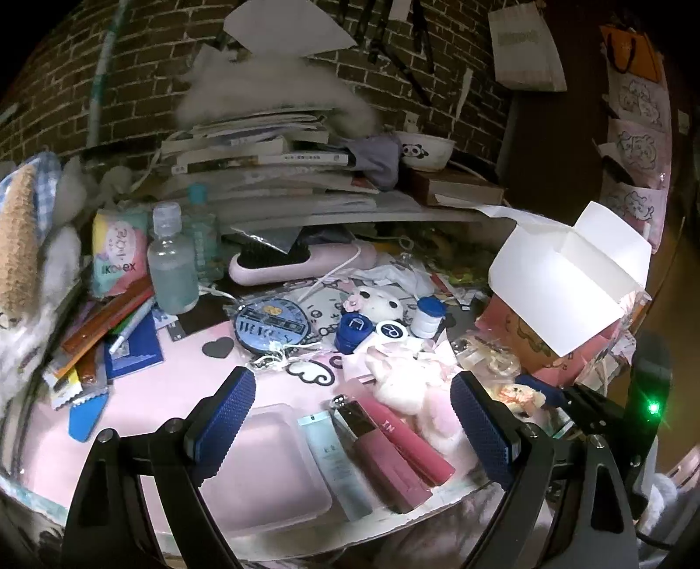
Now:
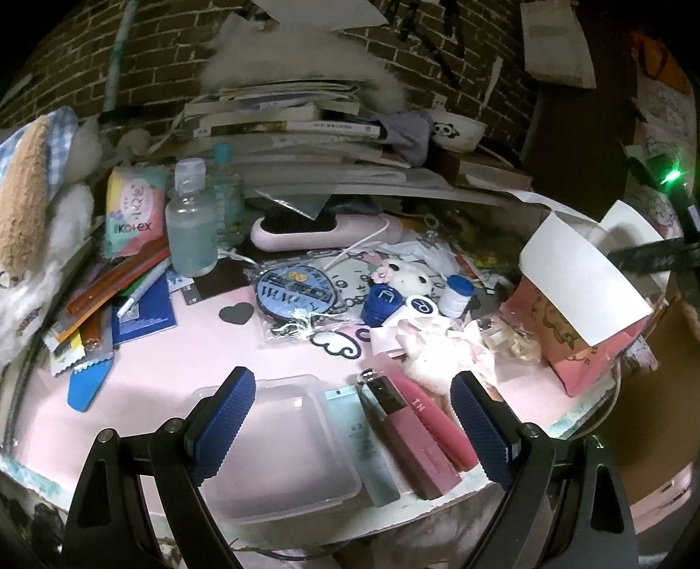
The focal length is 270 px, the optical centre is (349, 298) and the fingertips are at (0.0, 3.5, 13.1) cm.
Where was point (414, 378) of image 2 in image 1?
[383, 401]
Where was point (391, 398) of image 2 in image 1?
[362, 421]
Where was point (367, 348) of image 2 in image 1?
[340, 375]
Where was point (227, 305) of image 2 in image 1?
[209, 340]
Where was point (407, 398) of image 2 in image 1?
[377, 420]
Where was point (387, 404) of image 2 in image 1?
[358, 427]
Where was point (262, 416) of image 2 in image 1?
[242, 442]
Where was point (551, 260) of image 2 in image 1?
[517, 273]
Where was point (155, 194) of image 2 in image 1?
[137, 235]
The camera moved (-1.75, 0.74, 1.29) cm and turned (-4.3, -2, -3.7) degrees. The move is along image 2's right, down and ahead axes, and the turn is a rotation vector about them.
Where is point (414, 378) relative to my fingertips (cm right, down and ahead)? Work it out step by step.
Same point in image 1: (383, 401)
Lens distortion: too large to triangulate
Depth by eye ~ 16.8 cm
Right of the camera ~ 4.3 cm
Down from the camera ~ 5.2 cm
Offset = (right, down, depth) - fingertips = (4.3, 5.2, 16.8) - (0.0, 3.5, 13.1) = (4.3, 1.7, 3.7) cm
Would the fingertips close on that exact spot? no
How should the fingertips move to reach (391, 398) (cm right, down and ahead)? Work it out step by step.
Same point in image 1: (362, 421)
Lens distortion: too large to triangulate
Depth by eye ~ 15.6 cm
Right of the camera ~ 2.6 cm
Down from the camera ~ 6.1 cm
Offset = (right, down, depth) - fingertips = (2.6, 6.1, 15.6) - (0.0, 3.5, 13.1) = (2.6, 2.6, 2.5) cm
Would the fingertips close on that exact spot? no
